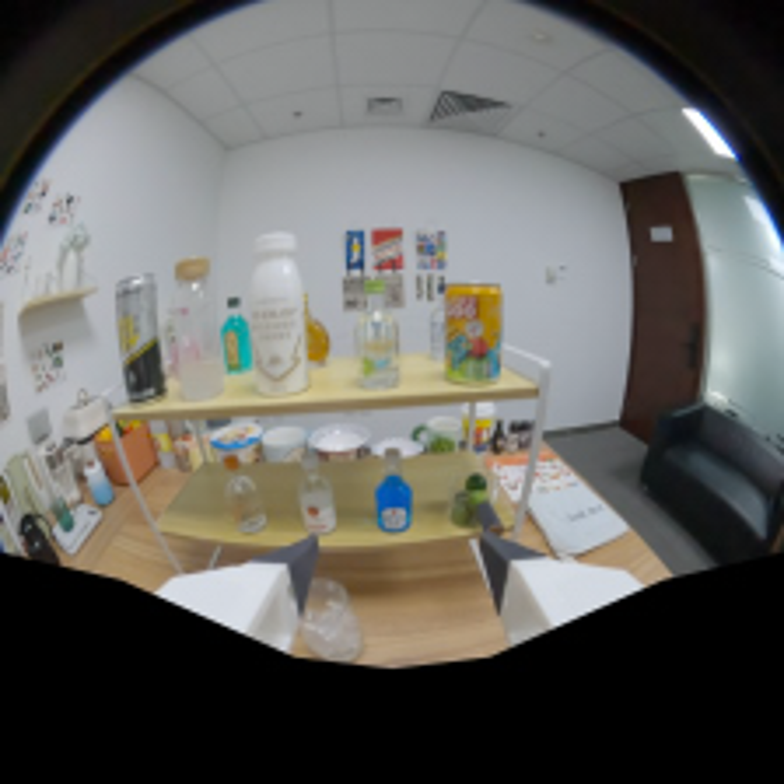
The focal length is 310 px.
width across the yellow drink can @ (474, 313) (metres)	0.05
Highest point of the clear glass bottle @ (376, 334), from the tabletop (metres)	0.42
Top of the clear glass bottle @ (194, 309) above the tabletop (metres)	0.46
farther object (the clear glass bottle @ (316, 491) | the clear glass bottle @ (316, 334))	clear glass bottle @ (316, 334)
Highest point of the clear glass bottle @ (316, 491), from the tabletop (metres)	0.25
